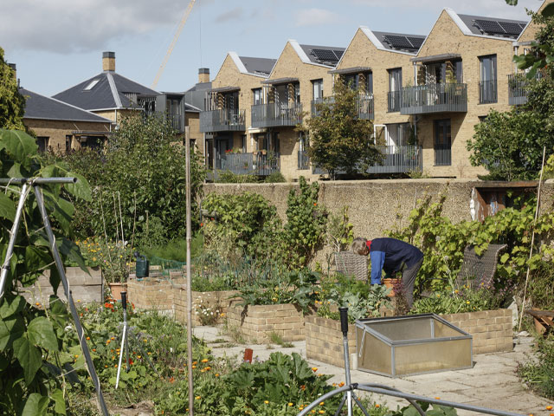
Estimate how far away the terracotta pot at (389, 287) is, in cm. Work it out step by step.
Endpoints: (390, 278), (390, 297)
Actual size: about 28.0 cm
Size in the image = 297 - 278 = 19 px
Focal length: about 730 px
Distance from the camera = focal length * actual size / size in the image = 730 * 28.0 / 19 = 1075.8 cm
